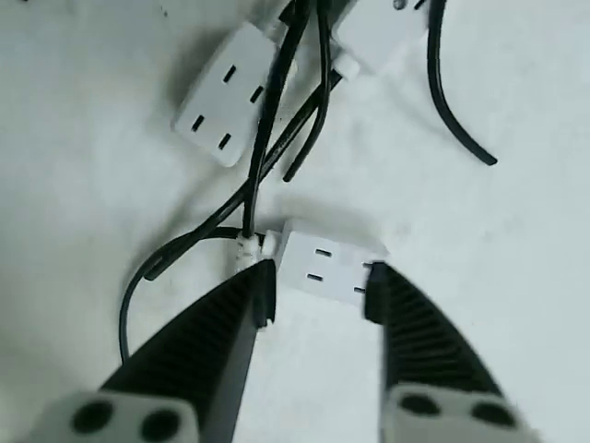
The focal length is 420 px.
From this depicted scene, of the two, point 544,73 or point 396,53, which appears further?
point 544,73

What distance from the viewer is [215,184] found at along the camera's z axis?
7.34 inches

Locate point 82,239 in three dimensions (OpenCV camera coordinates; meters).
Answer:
(-0.093, 0.011, 0.189)

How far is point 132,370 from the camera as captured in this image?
85mm

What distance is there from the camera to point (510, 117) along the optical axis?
7.39 inches

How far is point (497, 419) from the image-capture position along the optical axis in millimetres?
72

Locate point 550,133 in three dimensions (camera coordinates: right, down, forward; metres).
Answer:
(0.119, -0.037, 0.192)

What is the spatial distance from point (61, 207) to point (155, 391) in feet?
0.434

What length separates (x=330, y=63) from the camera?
6.44 inches

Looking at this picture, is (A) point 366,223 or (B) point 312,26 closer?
(B) point 312,26

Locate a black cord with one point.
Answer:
(267,137)

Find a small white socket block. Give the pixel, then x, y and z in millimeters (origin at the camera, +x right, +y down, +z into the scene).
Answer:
(327,268), at (16, 23, 182)

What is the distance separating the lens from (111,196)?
0.184 m

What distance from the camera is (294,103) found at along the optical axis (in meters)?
0.178

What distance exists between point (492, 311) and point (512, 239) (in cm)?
4.0

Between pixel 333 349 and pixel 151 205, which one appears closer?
pixel 151 205

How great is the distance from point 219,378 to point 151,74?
5.15 inches

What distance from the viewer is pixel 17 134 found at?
0.173m

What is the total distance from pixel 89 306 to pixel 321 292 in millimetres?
110
